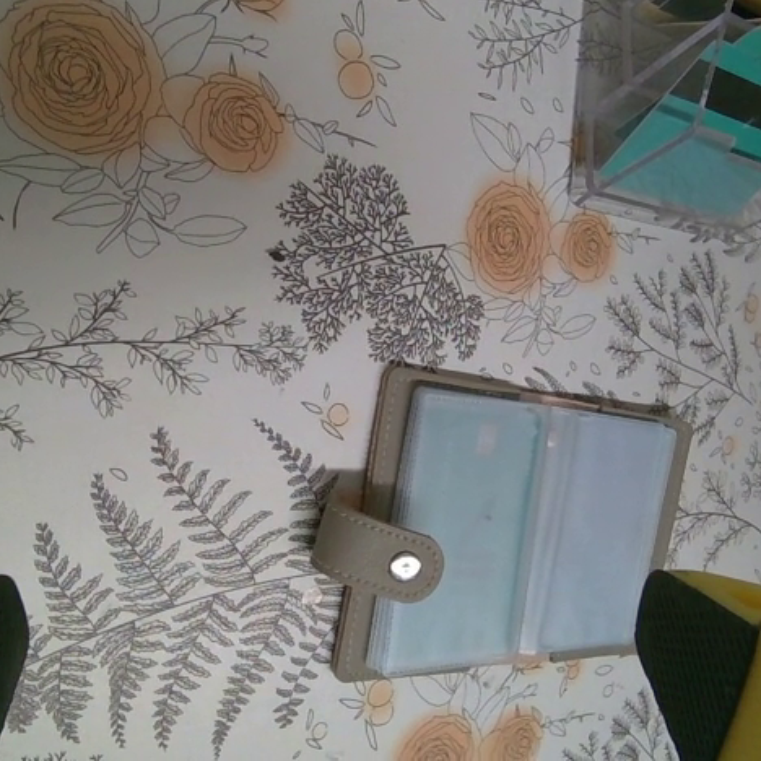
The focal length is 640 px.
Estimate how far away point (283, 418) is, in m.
0.190
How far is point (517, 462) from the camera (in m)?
0.224
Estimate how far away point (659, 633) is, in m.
0.088
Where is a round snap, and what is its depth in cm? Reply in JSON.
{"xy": [404, 566], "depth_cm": 18.8}
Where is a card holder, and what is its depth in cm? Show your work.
Position in the image: (504, 537)
Opposite edges: (471, 665), (520, 390)
Size in the image = sqrt((520 - 471)^2 + (665 - 390)^2) = 279 px
Actual size ≈ 10.0 cm
Distance = focal length * actual size / size in the image = 640 * 10.0 / 279 = 22.9 cm
